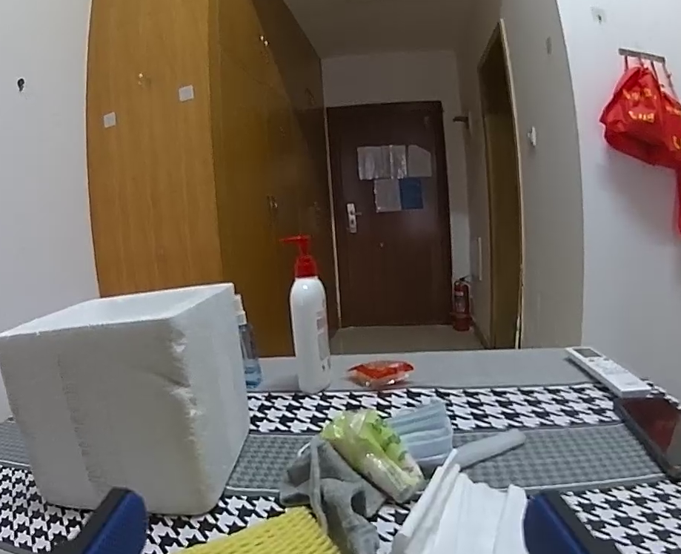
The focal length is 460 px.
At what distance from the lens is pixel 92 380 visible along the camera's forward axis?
293mm

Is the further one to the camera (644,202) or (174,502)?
(644,202)

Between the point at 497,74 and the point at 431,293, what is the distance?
2.090 m

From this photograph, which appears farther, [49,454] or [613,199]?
[613,199]

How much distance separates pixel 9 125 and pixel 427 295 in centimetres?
352.8

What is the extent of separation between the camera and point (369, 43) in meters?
3.657

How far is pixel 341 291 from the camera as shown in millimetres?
4182

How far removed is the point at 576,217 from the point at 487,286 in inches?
69.11

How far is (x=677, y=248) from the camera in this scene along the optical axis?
1276mm

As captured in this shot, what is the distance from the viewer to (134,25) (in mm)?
1575

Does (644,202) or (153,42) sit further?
(153,42)

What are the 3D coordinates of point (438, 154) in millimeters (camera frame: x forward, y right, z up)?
(3923, 864, 1117)

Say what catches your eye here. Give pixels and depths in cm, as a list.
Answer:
- remote (608,369): 52.0 cm
- blue face mask (427,429): 35.9 cm
- green-white plastic bag (371,451): 32.9 cm
- white foam box (127,406): 29.6 cm
- grey sock (334,495): 27.5 cm
- pump bottle (310,332): 56.0 cm

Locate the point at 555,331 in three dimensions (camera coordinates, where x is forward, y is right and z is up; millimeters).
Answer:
(1656, 854, -187)

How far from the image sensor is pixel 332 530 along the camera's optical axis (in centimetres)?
26.4

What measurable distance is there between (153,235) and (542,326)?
1.647 m

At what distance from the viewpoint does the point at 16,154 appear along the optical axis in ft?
4.132

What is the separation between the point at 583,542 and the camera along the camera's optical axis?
0.072m
